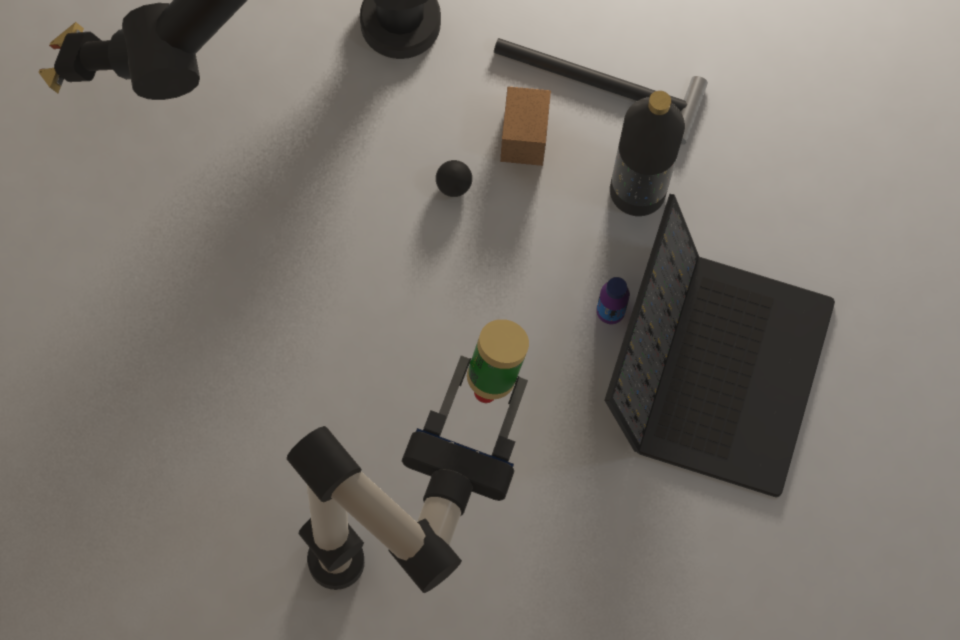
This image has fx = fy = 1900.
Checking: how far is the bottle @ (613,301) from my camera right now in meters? 2.79 m
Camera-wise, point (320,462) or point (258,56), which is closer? point (320,462)
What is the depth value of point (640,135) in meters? 2.69 m
